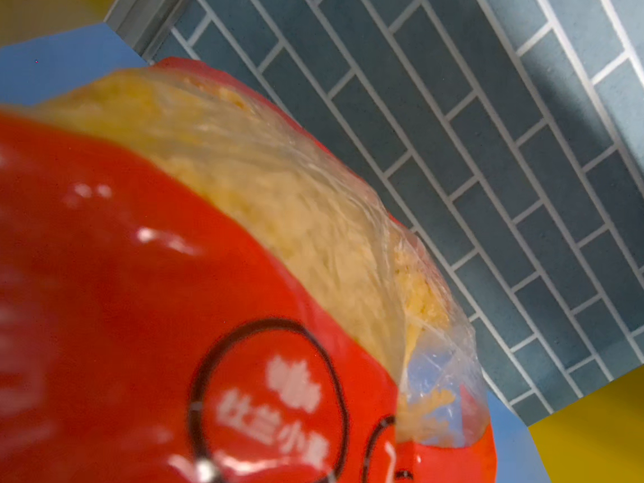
Query: Estimate depth: point x=496, y=234. Give it in cm.
Result: It's 39.8cm away.
Query: Estimate depth: point x=419, y=77. Give it in cm.
Result: It's 39.1cm away.
Query: Estimate depth: point x=619, y=478. Give it in cm.
Result: It's 29.2cm away.
Query: Estimate depth: point x=73, y=8. Give it in cm.
Result: It's 20.0cm away.
Query: Estimate depth: point x=547, y=75. Give it in cm.
Result: It's 35.5cm away.
Query: Estimate depth: point x=38, y=20. Give it in cm.
Result: It's 18.5cm away.
